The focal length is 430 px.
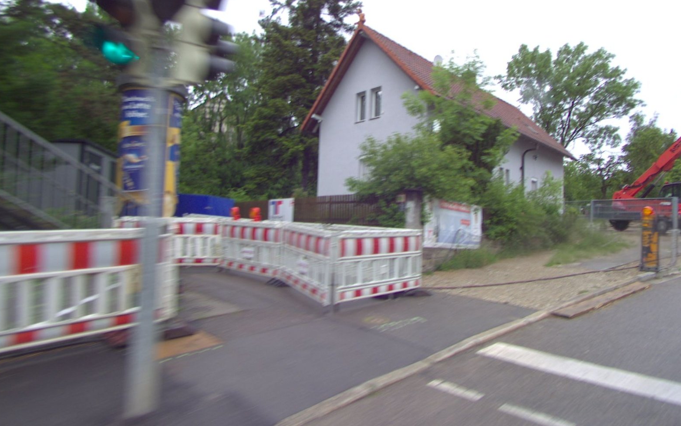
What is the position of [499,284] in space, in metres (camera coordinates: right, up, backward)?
(3.17, -1.38, -8.52)

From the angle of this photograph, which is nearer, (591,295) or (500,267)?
(591,295)

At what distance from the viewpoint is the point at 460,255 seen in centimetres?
1110

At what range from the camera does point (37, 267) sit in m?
3.79

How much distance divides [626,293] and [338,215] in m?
6.59

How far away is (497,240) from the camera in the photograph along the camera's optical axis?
13196mm

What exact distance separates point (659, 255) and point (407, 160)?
28.8 feet

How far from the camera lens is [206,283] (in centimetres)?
791

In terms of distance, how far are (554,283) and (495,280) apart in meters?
1.13

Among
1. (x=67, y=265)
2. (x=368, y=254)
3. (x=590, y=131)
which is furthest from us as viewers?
(x=590, y=131)

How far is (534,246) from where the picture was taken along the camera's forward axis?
15.2 m

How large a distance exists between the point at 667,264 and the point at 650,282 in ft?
9.70

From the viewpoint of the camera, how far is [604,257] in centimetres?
1281

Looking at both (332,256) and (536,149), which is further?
(536,149)

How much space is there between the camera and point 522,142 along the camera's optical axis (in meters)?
20.1

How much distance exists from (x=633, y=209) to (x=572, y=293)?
16.9 meters

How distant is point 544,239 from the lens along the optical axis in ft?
55.2

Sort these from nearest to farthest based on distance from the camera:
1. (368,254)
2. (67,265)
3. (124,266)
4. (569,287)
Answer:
1. (67,265)
2. (124,266)
3. (368,254)
4. (569,287)

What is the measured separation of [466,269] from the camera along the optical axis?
34.0 ft

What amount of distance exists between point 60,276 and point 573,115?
170ft

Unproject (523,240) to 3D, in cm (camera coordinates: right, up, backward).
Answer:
(642, -93, -1501)

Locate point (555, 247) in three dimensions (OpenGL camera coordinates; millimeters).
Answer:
(7384, -1119, -14617)

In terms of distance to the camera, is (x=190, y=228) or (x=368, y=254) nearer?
(x=368, y=254)
